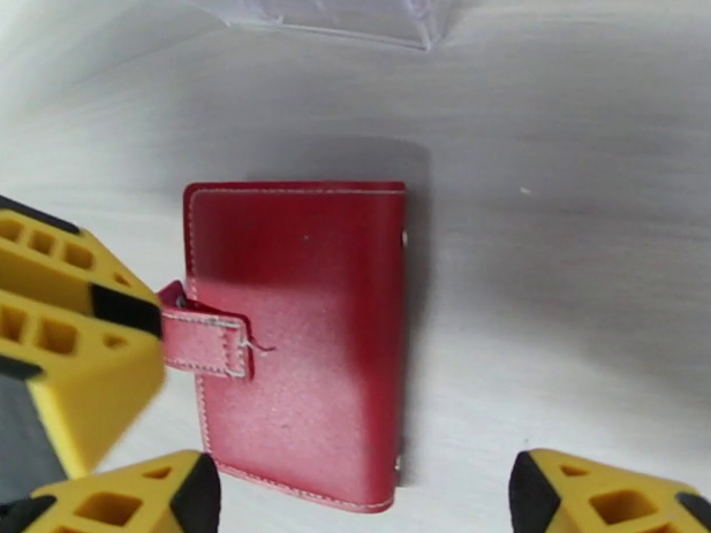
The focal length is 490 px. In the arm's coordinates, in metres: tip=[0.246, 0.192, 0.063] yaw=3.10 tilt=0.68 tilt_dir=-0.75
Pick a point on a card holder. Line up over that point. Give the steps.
Card holder: at (284, 319)
Going straight down, the gripper lands at: (475, 397)
Error right in the image ≈ -0.046 m
Error up in the image ≈ 0.025 m
Image right, in the arm's axes = (cos(yaw), sin(yaw)) = (cos(3.10), sin(3.10)) = (-0.999, 0.042)
Image up, in the arm's axes = (-sin(yaw), cos(yaw)) = (-0.042, -0.999)
Move = error right × image right + error up × image up = -0.046 × (-0.999, 0.042) + 0.025 × (-0.042, -0.999) = (0.045, -0.027) m
Target = tip + move = (0.246, 0.192) + (0.045, -0.027) = (0.291, 0.165) m
Distance to move = √(0.045² + (-0.027)²) = 0.052 m
Lined up to begin with (within 0.02 m)? 0.052 ≥ 0.02, so no
